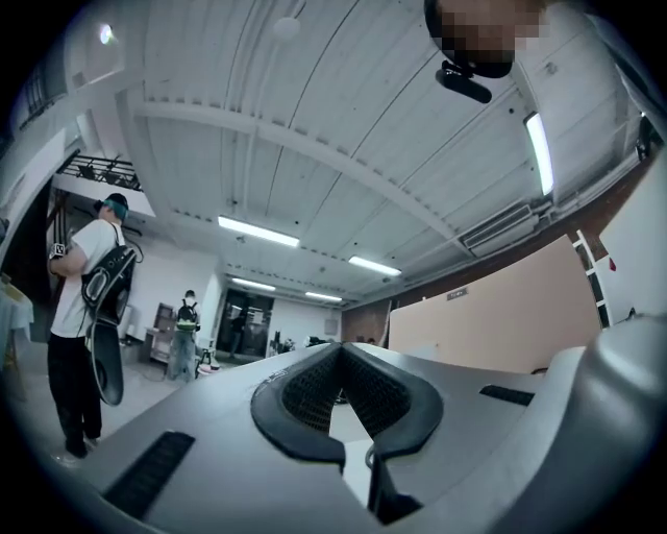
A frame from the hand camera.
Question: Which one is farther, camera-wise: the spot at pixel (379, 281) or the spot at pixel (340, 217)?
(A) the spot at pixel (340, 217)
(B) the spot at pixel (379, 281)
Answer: B

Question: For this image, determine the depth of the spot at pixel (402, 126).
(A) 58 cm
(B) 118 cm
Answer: B

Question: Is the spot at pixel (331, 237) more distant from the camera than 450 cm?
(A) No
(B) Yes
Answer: A

